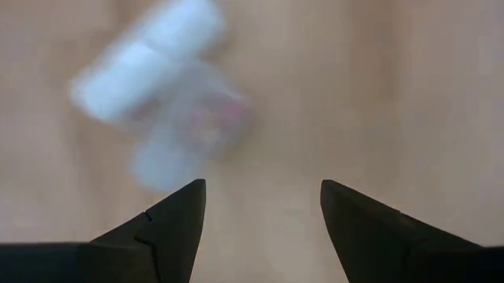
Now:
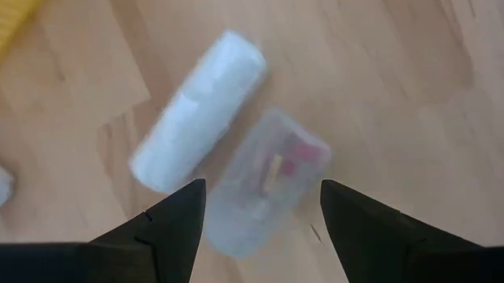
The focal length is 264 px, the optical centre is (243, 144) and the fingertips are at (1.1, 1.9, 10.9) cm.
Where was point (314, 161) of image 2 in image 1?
[240, 118]
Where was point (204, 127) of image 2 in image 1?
[155, 72]
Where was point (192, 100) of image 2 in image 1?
[144, 45]
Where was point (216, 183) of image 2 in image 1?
[152, 122]
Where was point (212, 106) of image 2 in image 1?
[161, 55]
